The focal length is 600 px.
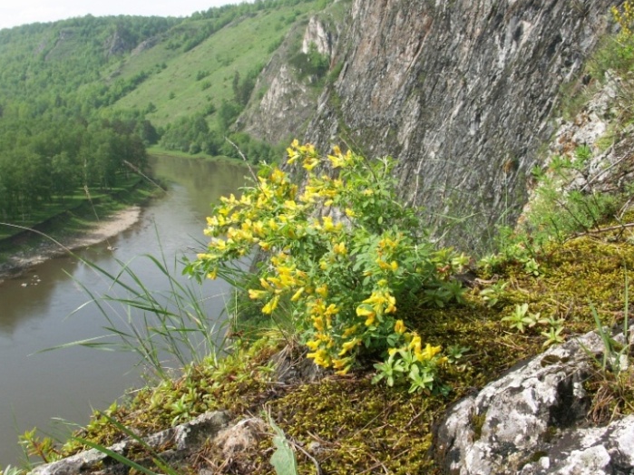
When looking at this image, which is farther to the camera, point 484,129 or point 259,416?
point 484,129

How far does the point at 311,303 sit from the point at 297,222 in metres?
0.41

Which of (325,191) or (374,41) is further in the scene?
(374,41)

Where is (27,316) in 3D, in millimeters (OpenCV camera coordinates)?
(-19874, 5452, 41386)

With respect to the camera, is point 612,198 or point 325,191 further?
point 612,198

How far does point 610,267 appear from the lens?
9.95ft

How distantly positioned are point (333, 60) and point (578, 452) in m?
64.0

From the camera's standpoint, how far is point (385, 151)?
3609 cm

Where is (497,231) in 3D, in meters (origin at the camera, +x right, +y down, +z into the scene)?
(1.27, -0.04, 4.20)

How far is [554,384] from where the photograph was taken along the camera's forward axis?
2082mm

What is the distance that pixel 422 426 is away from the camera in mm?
2278

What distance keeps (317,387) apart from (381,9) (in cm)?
4675

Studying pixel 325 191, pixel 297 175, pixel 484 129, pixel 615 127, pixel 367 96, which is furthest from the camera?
pixel 367 96

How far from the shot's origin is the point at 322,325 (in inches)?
98.0

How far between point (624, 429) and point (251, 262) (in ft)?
6.68

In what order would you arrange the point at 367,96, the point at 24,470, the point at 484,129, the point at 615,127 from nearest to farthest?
the point at 24,470
the point at 615,127
the point at 484,129
the point at 367,96

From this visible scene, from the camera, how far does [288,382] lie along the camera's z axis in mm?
2757

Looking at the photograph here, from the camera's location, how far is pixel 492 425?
2.07 m

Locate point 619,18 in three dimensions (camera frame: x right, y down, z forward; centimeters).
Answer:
(380, -275, 743)

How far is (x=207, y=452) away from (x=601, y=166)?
12.9ft

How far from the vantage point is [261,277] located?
2847 millimetres

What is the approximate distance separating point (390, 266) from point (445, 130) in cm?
3008

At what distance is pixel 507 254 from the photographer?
131 inches
